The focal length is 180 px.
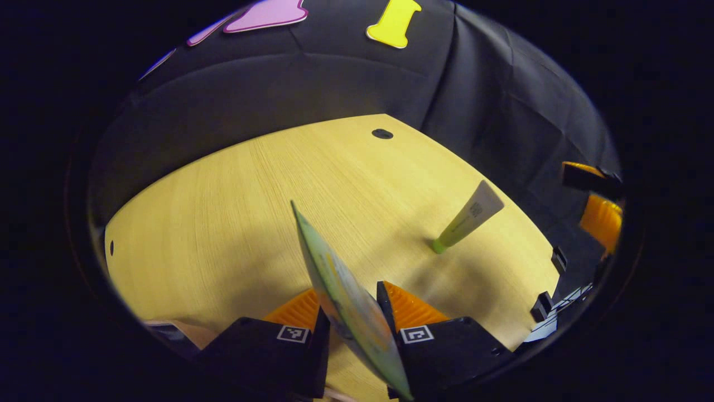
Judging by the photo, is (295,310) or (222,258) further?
(222,258)

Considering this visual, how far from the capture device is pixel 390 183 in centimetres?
30.3

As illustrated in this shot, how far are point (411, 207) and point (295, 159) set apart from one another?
0.227 metres

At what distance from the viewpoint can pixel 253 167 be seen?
28.3cm

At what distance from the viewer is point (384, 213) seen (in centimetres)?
25.9

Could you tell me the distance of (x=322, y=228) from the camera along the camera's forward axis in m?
0.227

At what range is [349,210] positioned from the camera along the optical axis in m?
0.253

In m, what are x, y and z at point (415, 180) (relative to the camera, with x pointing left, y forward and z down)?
(-0.111, 0.320, -0.051)

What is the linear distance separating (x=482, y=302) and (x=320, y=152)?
1.342 ft

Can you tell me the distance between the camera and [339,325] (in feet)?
0.212

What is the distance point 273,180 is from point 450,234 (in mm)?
277

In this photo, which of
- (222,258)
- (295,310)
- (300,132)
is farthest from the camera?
(300,132)

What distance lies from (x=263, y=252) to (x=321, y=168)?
0.609ft

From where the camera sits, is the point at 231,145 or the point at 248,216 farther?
the point at 231,145

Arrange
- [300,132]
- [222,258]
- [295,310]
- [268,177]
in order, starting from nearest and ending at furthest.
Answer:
1. [295,310]
2. [222,258]
3. [268,177]
4. [300,132]

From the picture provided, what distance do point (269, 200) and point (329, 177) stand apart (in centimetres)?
10.5

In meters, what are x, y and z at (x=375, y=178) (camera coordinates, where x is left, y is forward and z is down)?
(-0.033, 0.304, -0.049)

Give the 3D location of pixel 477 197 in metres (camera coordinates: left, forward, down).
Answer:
(-0.123, 0.151, -0.007)

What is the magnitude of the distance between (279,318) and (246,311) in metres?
0.113

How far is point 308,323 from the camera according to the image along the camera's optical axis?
0.078m

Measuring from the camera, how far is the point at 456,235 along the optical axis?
186 mm

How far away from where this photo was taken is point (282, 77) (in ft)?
0.829

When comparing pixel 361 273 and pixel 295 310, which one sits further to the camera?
pixel 361 273
